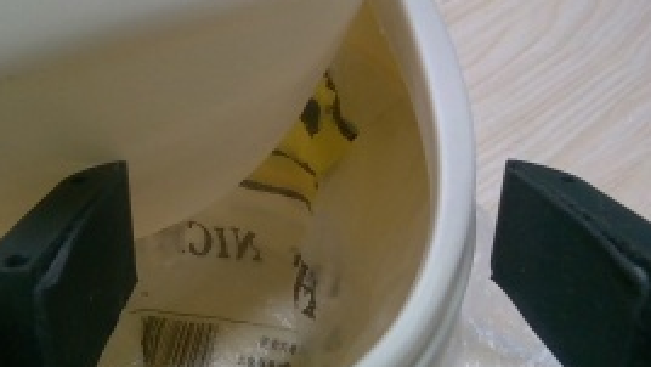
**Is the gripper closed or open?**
The gripper is open, with its two jaws apart.

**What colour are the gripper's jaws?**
The gripper's jaws are black.

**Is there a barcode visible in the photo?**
Yes, a barcode is visible near the bottom of the photo.

**What's the depth to the spot near (258, 307) (centimeters)?**
23

